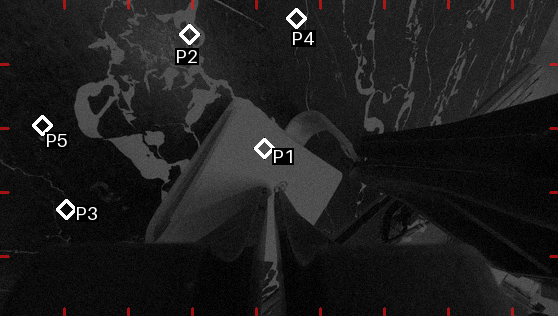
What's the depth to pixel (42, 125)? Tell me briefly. From the lens, pixel (42, 125) is about 90mm away.
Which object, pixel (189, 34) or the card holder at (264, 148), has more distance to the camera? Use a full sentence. Of pixel (189, 34) and the card holder at (264, 148), the more distant from the viewpoint is the card holder at (264, 148).
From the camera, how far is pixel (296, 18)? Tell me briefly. The distance from the camera to pixel (296, 18) is 130mm.
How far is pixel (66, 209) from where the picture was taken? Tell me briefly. From the lens, pixel (66, 209) is about 106mm away.
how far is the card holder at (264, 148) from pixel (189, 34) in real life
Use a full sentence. A straight line from pixel (189, 34) to the card holder at (264, 148) would be 57mm long.
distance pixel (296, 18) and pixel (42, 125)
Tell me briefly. A string stretched from pixel (296, 18) to pixel (42, 125) would measure 108mm.
